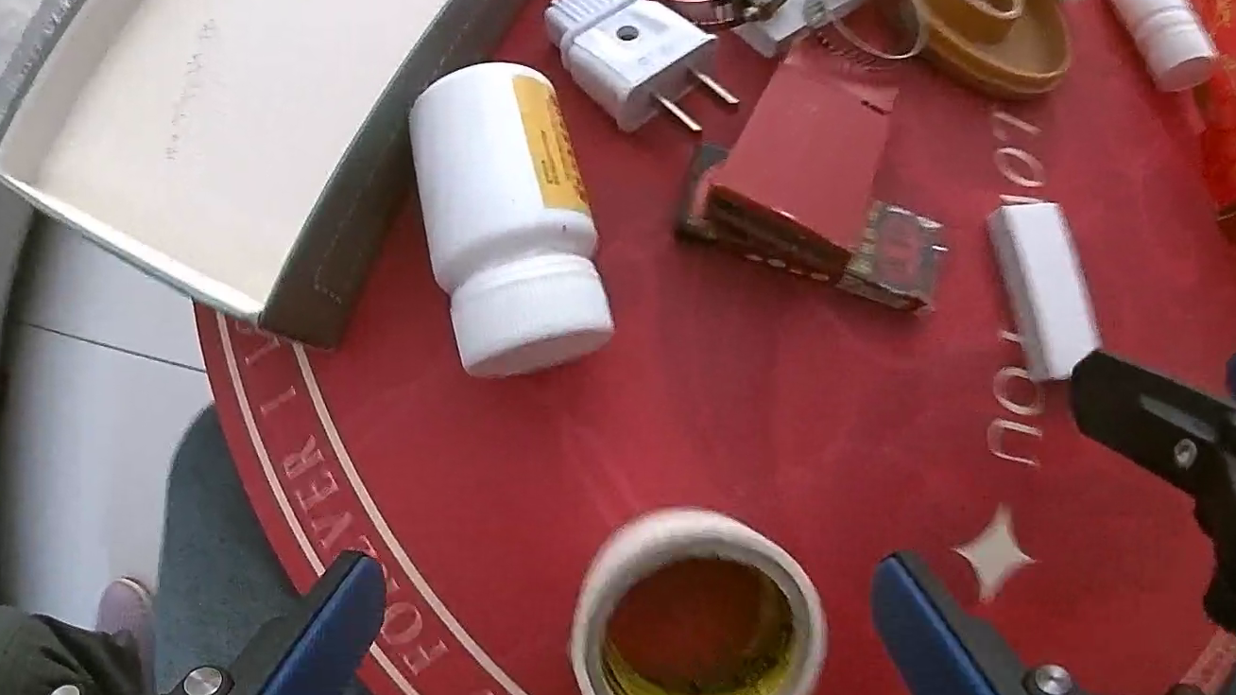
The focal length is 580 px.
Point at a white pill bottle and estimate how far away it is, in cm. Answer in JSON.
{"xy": [506, 218], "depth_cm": 14.2}
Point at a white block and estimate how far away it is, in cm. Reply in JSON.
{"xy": [1043, 290], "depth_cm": 17.2}
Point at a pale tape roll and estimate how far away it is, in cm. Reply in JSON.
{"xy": [696, 634], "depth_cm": 17.3}
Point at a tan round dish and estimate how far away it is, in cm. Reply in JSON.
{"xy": [971, 3], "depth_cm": 16.4}
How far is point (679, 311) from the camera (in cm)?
18.4
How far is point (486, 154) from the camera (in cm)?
14.4
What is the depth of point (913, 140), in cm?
19.3
